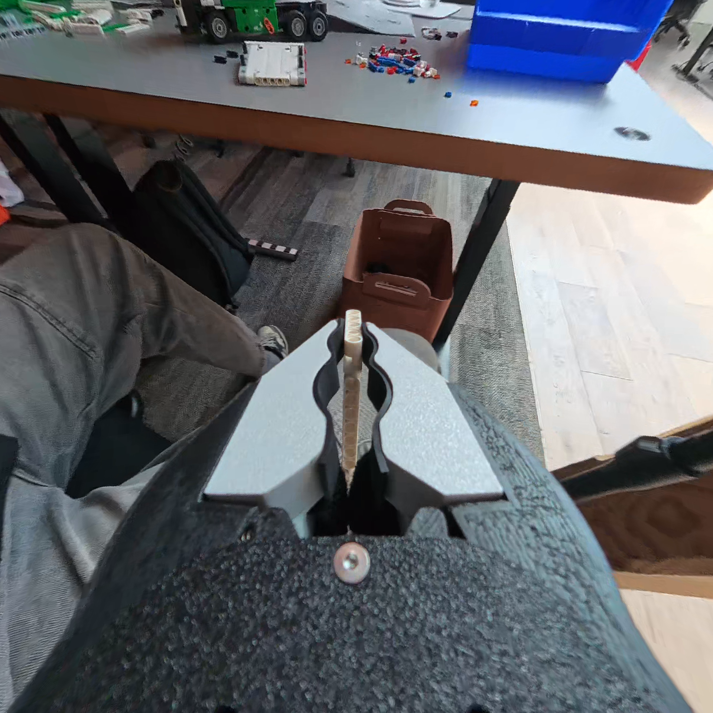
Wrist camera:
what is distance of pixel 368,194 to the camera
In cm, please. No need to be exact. I'd estimate 163 cm.
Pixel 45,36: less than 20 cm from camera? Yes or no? no
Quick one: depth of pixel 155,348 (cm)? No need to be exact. I'd say 47 cm.
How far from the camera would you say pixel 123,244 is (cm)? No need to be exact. Looks like 42 cm.
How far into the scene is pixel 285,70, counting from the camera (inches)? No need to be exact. I'd say 13 in.
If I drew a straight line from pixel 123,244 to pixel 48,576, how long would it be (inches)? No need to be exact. Roughly 15 in in a straight line.
